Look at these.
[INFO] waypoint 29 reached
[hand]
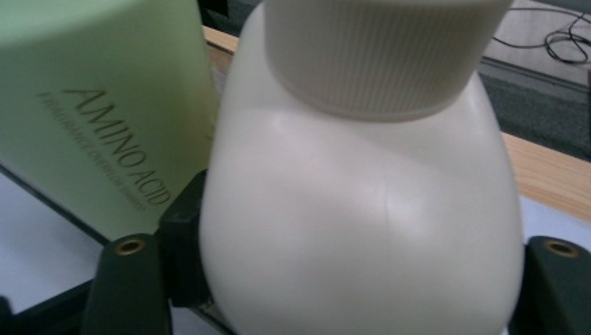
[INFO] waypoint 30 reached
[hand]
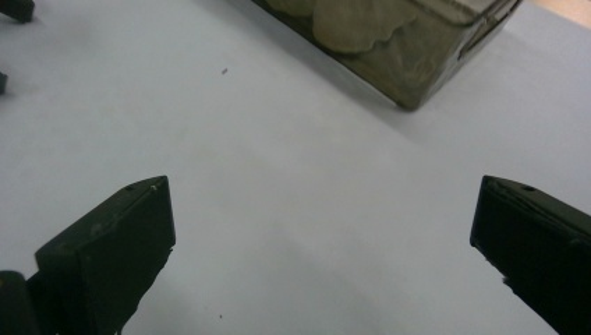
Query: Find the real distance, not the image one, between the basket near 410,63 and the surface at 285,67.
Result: 9.8cm
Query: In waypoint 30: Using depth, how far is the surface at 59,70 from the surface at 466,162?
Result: 31.7cm
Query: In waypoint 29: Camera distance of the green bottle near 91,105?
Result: 7.5cm
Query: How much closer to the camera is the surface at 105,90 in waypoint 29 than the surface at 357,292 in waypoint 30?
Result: 9.5cm
